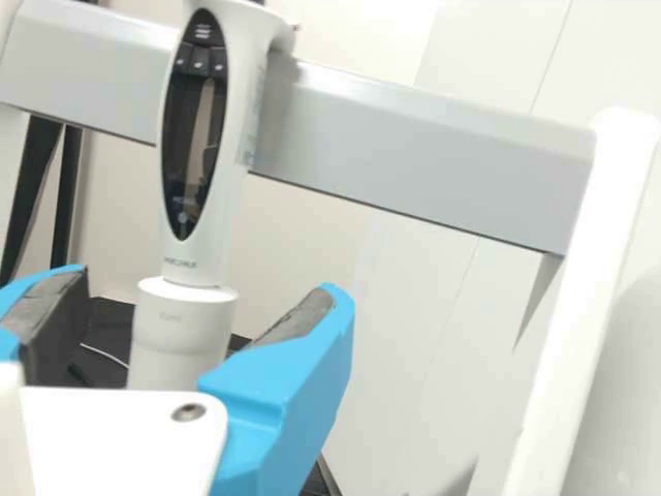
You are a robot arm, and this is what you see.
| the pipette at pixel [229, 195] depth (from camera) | 0.168 m. |
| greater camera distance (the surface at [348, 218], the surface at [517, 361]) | The surface at [348, 218]. |
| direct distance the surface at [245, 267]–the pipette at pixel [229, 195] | 0.933 m. |
